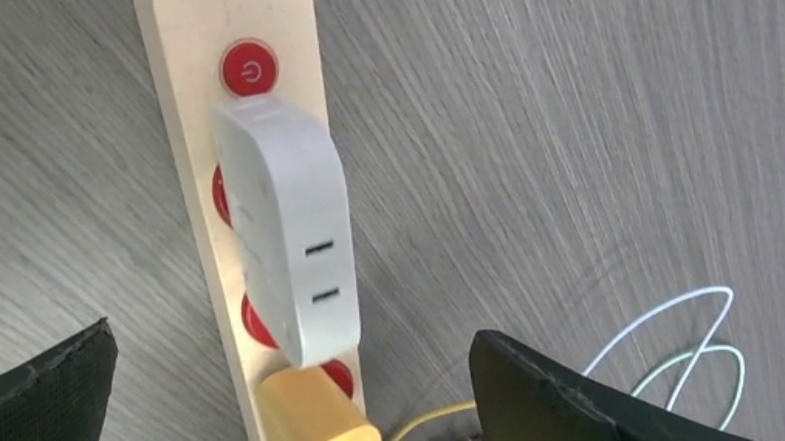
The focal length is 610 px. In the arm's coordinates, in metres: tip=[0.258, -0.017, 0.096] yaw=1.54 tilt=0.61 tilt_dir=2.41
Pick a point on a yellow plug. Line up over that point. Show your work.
Yellow plug: pixel (321, 440)
Spot straight below the gripper: (272, 308)
Error right in the picture ≈ 0.013 m
Error up in the picture ≈ -0.046 m
Picture right, in the arm's axes = (cos(yaw), sin(yaw)) = (cos(1.54), sin(1.54)) = (0.031, 1.000)
Picture up, in the arm's axes = (-sin(yaw), cos(yaw)) = (-1.000, 0.031)
Move = error right × picture right + error up × picture up = 0.013 × (0.031, 1.000) + (-0.046) × (-1.000, 0.031) = (0.046, 0.012) m
New position = tip + move = (0.258, -0.017) + (0.046, 0.012) = (0.304, -0.005) m
Distance to move = √(0.046² + 0.012²) = 0.048 m
Lined up before the move (within 0.02 m)? 0.048 ≥ 0.02, so no
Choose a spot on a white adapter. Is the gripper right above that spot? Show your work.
White adapter: pixel (281, 161)
Spot straight below the gripper: (272, 308)
Error right in the picture ≈ 0.000 m
Error up in the picture ≈ 0.042 m
Picture right, in the arm's axes = (cos(yaw), sin(yaw)) = (cos(1.54), sin(1.54)) = (0.031, 1.000)
Picture up, in the arm's axes = (-sin(yaw), cos(yaw)) = (-1.000, 0.031)
Move = error right × picture right + error up × picture up = 0.000 × (0.031, 1.000) + 0.042 × (-1.000, 0.031) = (-0.042, 0.001) m
New position = tip + move = (0.258, -0.017) + (-0.042, 0.001) = (0.216, -0.016) m
Distance to move = √((-0.042)² + 0.001²) = 0.042 m
Lined up (within 0.02 m)? 0.042 ≥ 0.02, so no
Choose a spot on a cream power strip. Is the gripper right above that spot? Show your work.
Cream power strip: pixel (228, 20)
Spot straight below the gripper: (272, 308)
Error right in the picture ≈ 0.004 m
Error up in the picture ≈ 0.070 m
Picture right, in the arm's axes = (cos(yaw), sin(yaw)) = (cos(1.54), sin(1.54)) = (0.031, 1.000)
Picture up, in the arm's axes = (-sin(yaw), cos(yaw)) = (-1.000, 0.031)
Move = error right × picture right + error up × picture up = 0.004 × (0.031, 1.000) + 0.070 × (-1.000, 0.031) = (-0.070, 0.006) m
New position = tip + move = (0.258, -0.017) + (-0.070, 0.006) = (0.188, -0.011) m
Distance to move = √((-0.070)² + 0.006²) = 0.070 m
Lined up (within 0.02 m)? 0.070 ≥ 0.02, so no
